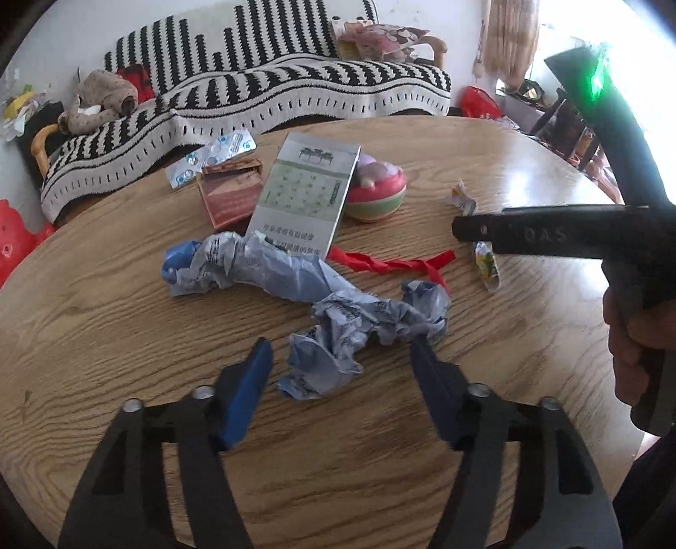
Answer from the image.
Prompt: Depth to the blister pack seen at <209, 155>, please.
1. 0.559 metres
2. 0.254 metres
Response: 2

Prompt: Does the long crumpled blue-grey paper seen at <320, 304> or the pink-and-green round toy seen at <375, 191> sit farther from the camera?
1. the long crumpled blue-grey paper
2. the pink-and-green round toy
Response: 2

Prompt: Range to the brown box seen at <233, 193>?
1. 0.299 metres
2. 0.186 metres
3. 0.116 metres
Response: 2

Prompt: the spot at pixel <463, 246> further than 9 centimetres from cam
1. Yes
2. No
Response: 1

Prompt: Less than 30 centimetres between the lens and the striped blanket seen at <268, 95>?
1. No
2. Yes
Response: 1

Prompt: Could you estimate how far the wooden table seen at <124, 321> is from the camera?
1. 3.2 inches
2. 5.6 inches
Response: 2

